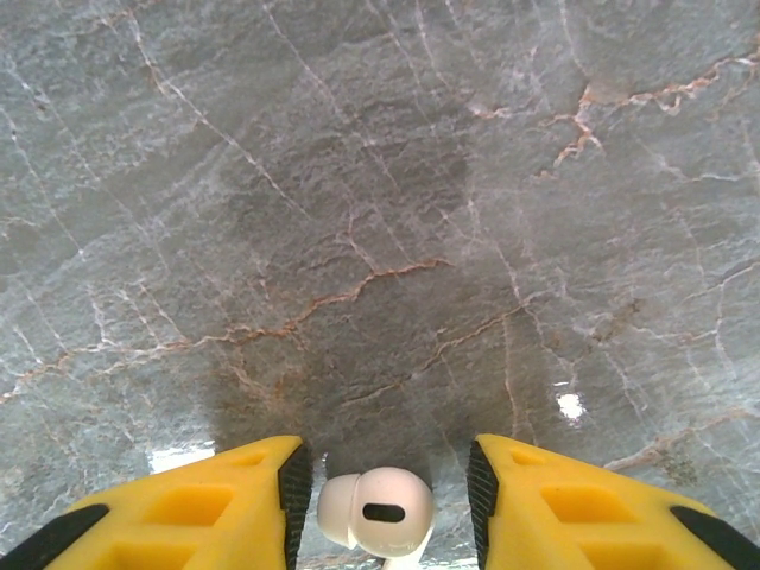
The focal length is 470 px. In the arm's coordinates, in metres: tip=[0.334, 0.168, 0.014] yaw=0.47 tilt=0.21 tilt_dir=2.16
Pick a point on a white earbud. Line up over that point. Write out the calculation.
White earbud: at (378, 510)
Going straight down, the gripper lands at: (386, 455)
Error right in the image ≈ -0.001 m
Error up in the image ≈ -0.004 m
Image right, in the arm's axes = (cos(yaw), sin(yaw)) = (cos(0.47), sin(0.47)) = (0.892, 0.453)
Image up, in the arm's axes = (-sin(yaw), cos(yaw)) = (-0.453, 0.892)
Move = error right × image right + error up × image up = -0.001 × (0.892, 0.453) + (-0.004) × (-0.453, 0.892) = (0.001, -0.004) m
New position = tip + move = (0.334, 0.168) + (0.001, -0.004) = (0.335, 0.164) m
Length of the move = √(0.001² + (-0.004)²) = 0.004 m
Lined up before moving (within 0.02 m)? 0.004 < 0.02, so yes
